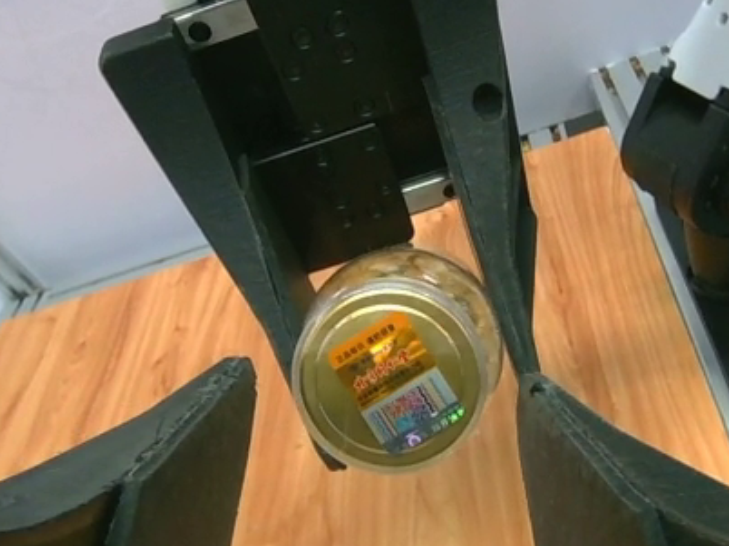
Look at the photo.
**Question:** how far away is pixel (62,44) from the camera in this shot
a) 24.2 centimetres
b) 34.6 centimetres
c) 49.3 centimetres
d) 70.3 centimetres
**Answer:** d)

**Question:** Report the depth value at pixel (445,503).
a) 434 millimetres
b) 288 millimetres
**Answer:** a)

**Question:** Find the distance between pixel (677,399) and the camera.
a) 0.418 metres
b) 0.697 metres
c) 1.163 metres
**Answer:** a)

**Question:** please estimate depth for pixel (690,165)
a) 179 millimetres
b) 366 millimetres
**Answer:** b)

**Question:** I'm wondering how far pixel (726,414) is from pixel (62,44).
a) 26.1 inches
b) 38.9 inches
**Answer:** a)

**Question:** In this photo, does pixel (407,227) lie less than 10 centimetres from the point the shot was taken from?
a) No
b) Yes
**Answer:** a)

